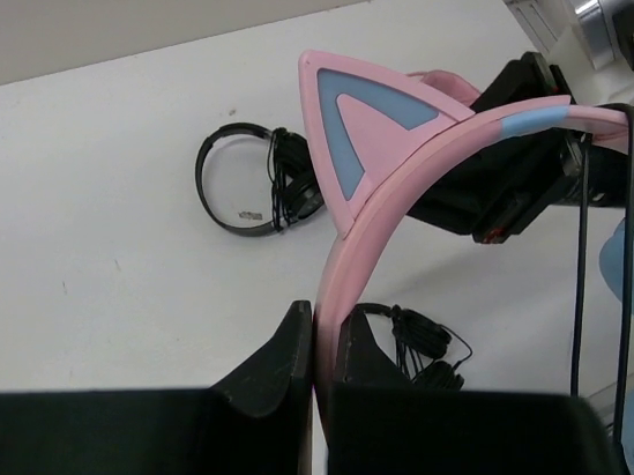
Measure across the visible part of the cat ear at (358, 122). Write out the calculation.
True size ≈ 3.9 cm
Edges: (300, 61), (399, 165)
Apparent size = √((399 - 300)² + (165 - 61)²) = 144 px
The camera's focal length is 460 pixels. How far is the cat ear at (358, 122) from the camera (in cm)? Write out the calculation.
Distance from the camera = focal length · true size / apparent size = 460 · 3.9 / 144 = 12.5 cm
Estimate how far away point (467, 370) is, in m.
0.56
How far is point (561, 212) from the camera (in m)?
0.66
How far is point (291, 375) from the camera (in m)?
0.09
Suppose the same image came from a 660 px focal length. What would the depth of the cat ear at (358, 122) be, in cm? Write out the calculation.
Distance from the camera = focal length · true size / apparent size = 660 · 3.9 / 144 = 17.9 cm
